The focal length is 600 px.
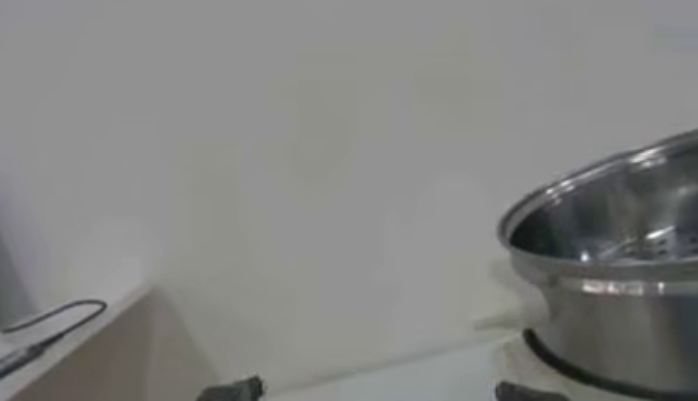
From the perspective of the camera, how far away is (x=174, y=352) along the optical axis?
0.82 m

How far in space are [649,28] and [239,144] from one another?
490 millimetres

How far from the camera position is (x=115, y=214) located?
806mm

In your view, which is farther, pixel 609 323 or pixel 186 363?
pixel 186 363

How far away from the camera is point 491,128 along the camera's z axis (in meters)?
0.71

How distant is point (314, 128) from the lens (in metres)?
0.74

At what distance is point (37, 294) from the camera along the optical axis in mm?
843

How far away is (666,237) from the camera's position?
447 millimetres

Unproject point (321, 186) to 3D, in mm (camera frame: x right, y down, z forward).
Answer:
(-34, -16, 752)

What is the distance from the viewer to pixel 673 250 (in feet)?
1.43

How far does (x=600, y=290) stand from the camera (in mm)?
286

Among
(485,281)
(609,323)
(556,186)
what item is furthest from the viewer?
(485,281)

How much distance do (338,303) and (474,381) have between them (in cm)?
20.4

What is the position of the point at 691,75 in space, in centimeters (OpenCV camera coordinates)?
(37.1, -13.4, 65.1)

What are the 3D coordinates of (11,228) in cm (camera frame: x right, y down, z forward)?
(-47.0, 4.0, 83.7)

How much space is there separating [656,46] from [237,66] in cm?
48.1

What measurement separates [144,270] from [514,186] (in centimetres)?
49.5

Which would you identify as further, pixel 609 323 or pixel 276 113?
pixel 276 113

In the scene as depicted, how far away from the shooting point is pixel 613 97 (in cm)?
67.5

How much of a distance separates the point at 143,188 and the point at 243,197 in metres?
0.14

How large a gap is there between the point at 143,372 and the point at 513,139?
589mm

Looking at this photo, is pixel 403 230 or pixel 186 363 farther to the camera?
pixel 186 363

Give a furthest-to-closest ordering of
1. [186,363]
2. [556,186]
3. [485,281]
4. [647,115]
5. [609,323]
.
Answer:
[186,363] → [485,281] → [647,115] → [556,186] → [609,323]
